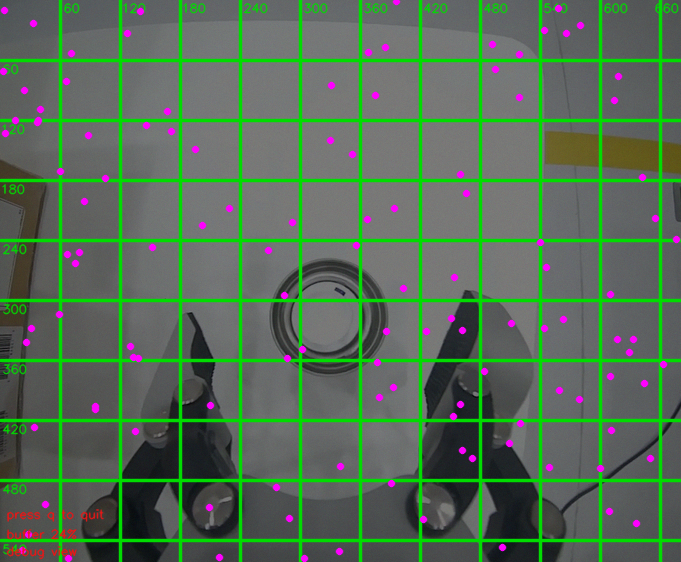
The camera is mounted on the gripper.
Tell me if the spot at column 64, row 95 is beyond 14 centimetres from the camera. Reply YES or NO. YES
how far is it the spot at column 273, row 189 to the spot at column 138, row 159 Roughly 10.3 centimetres
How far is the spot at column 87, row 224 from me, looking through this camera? Roughly 21.5 centimetres
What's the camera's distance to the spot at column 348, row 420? Roughly 19.9 centimetres
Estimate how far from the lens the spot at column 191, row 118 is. Roughly 21.7 centimetres
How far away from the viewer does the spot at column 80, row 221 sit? Roughly 21.5 centimetres
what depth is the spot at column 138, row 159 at Roughly 21.7 centimetres
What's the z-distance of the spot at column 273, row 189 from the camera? Roughly 21.3 centimetres
